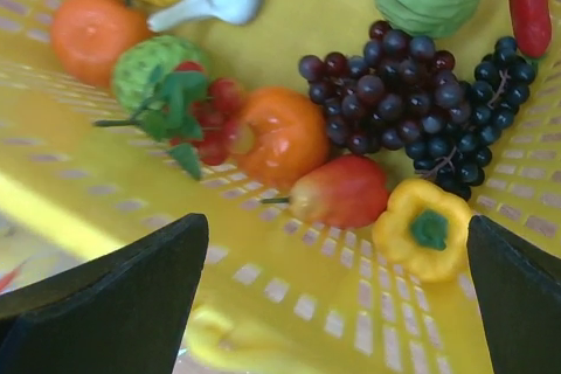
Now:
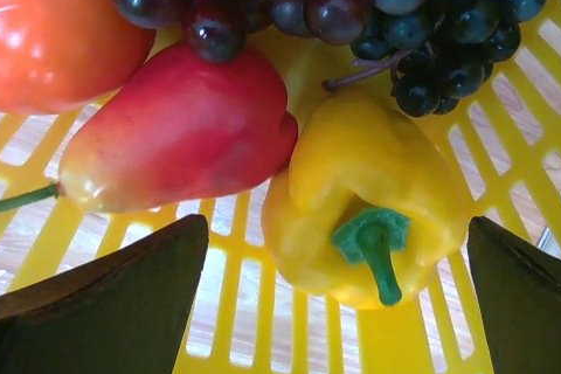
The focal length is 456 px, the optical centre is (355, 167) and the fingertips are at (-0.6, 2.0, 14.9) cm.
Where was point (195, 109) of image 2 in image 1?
[351, 171]
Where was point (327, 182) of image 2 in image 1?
[407, 193]
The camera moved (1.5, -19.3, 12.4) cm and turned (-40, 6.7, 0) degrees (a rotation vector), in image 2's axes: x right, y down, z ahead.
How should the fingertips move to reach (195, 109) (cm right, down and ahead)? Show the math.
Match in image 1: (351, 171)
Lens distortion: small
With the camera's turn undone = (351, 171) rotated by (40, -6.7, 0) degrees = (286, -211)
Parallax in y = -211 - 109 = -320 px
Pixels from centre = -211 - 167 = -378 px
Depth = (focal length * move down - pixels from centre * move ahead) / parallax = (456 * (-19.3) - (-378) * 12.4) / (-320) = (-8800.8 - (-4687.2)) / (-320) = -4113.6 / (-320) = 12.9 cm
Right of the camera = (x - centre x) * depth / focal length = (195 - 355) * 12.9 / 456 = -4.5 cm
Down from the camera = (y - centre y) * depth / focal length = (109 - 167) * 12.9 / 456 = -1.6 cm
Offset = (right, down, depth) - fingertips = (-4.5, -1.6, 12.9) - (-0.6, 2.0, 14.9) = (-3.9, -3.6, -2.0) cm
Is that point where the fingertips would close? no
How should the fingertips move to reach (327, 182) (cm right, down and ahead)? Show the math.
Match in image 1: (407, 193)
Lens distortion: small
With the camera's turn undone = (407, 193) rotated by (40, -6.7, 0) degrees = (357, -173)
Parallax in y = -173 - 182 = -355 px
Pixels from centre = -173 - 167 = -340 px
Depth = (focal length * move down - pixels from centre * move ahead) / parallax = (456 * (-19.3) - (-340) * 12.4) / (-355) = (-8800.8 - (-4216)) / (-355) = -4584.8 / (-355) = 12.9 cm
Right of the camera = (x - centre x) * depth / focal length = (327 - 355) * 12.9 / 456 = -0.8 cm
Down from the camera = (y - centre y) * depth / focal length = (182 - 167) * 12.9 / 456 = 0.4 cm
Offset = (right, down, depth) - fingertips = (-0.8, 0.4, 12.9) - (-0.6, 2.0, 14.9) = (-0.2, -1.6, -2.0) cm
Is that point where the fingertips would close? no
